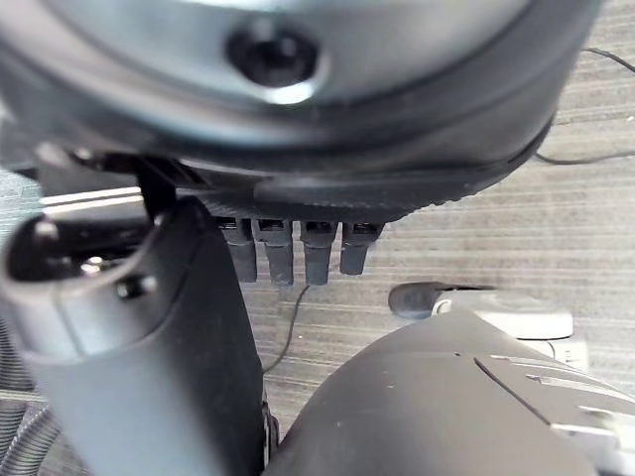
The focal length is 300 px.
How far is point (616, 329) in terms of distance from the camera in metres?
0.481

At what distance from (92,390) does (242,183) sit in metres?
0.045

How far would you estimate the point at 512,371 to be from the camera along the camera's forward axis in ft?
0.406

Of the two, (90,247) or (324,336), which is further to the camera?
(324,336)

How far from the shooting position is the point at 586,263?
0.497 metres

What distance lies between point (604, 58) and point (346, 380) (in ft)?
2.326

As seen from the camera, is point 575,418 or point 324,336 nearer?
point 575,418

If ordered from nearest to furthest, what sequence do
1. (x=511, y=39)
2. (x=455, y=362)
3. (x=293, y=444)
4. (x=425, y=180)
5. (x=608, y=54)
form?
(x=511, y=39)
(x=425, y=180)
(x=293, y=444)
(x=455, y=362)
(x=608, y=54)

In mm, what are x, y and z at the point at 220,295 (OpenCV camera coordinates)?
(-22, 11, 67)

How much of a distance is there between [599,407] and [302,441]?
0.105 m

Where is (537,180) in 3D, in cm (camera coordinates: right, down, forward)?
(38.6, -11.8, 52.4)

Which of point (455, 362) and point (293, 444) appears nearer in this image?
point (293, 444)

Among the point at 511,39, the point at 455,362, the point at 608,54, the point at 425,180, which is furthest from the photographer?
the point at 608,54

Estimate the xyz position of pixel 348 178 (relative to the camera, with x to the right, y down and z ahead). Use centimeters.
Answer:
(0.7, -1.5, 6.4)

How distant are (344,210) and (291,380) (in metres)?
0.678

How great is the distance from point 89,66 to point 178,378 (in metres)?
0.051

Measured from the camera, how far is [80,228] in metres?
0.052

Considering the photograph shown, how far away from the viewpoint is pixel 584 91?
1.650 ft

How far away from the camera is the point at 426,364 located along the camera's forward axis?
0.410ft

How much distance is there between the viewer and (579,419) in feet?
0.305

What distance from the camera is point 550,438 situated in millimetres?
81

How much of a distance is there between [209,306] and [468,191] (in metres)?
0.066

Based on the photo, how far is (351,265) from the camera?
16.7 cm
